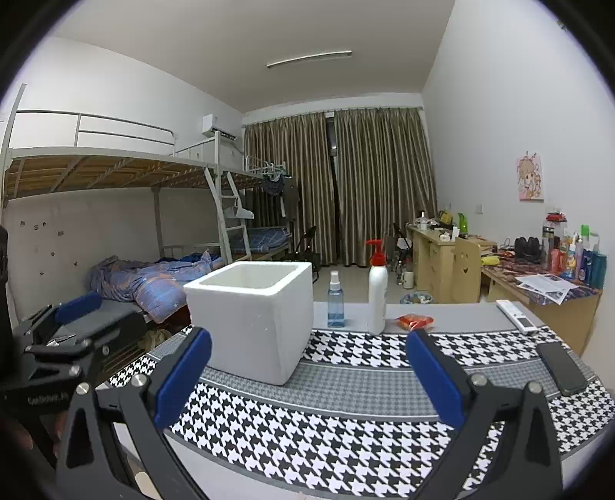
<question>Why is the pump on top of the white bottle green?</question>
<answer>The pump on the white bottle is red, not green.</answer>
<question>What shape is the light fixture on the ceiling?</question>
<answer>It is a long, thin, straight bar.</answer>
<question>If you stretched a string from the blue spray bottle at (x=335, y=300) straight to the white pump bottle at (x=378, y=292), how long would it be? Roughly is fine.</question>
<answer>0.1 m</answer>
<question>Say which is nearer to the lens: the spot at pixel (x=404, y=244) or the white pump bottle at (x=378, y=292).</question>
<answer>The white pump bottle at (x=378, y=292)</answer>
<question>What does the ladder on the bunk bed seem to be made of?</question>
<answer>Painted metal</answer>
